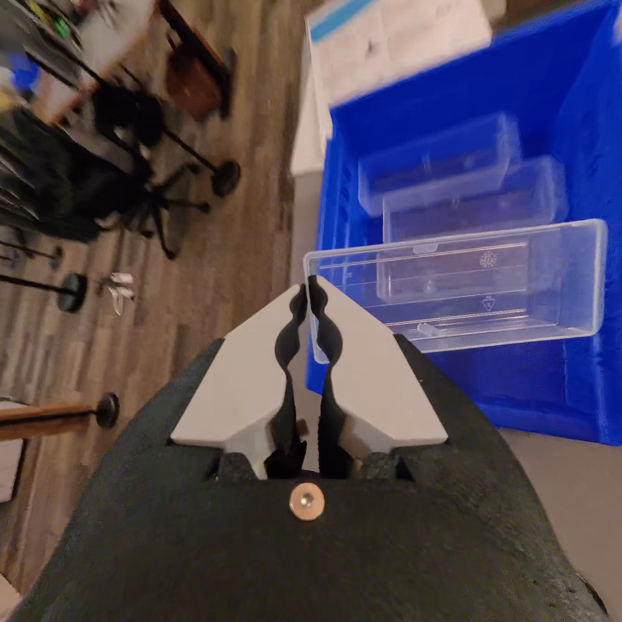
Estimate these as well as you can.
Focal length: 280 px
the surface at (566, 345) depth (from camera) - 0.243m
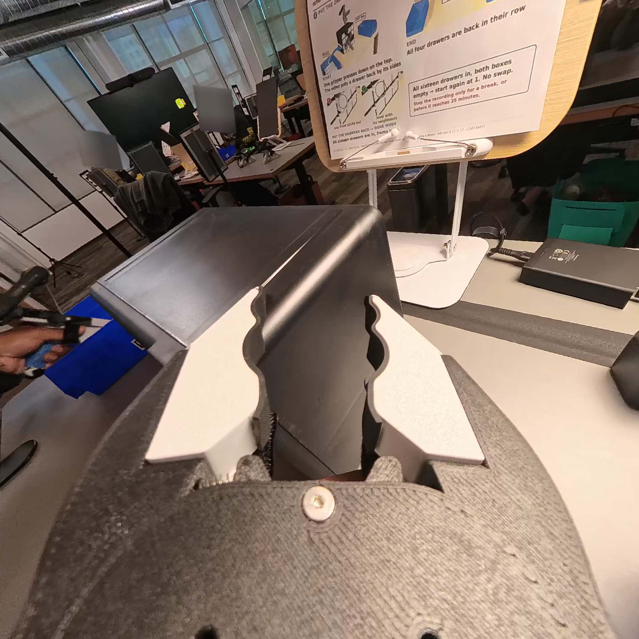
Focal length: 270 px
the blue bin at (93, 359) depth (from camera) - 0.481m
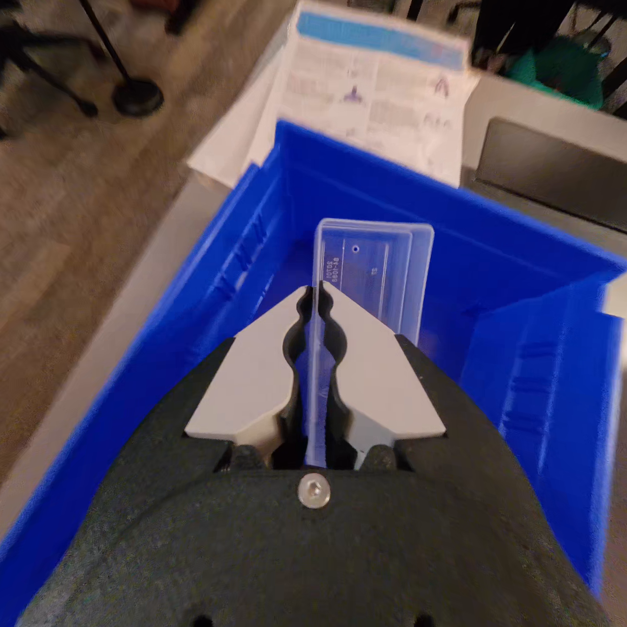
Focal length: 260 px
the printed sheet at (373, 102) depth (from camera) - 0.296m
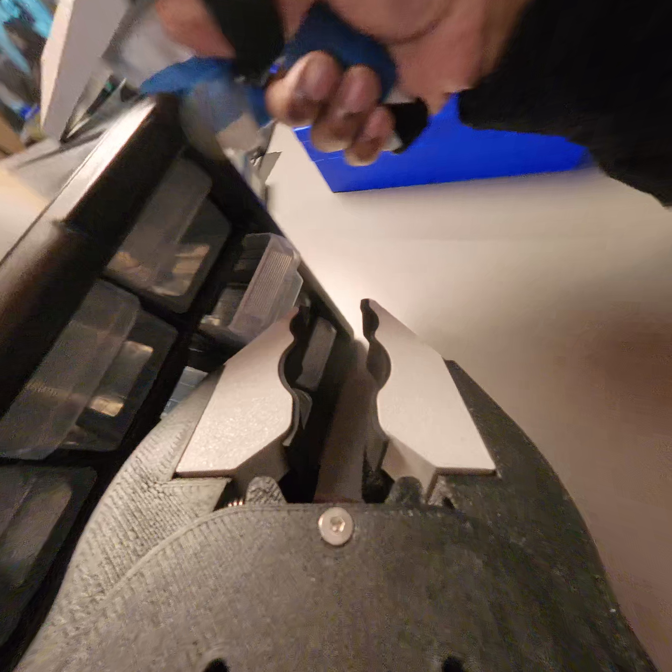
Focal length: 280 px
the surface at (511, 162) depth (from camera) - 0.276m
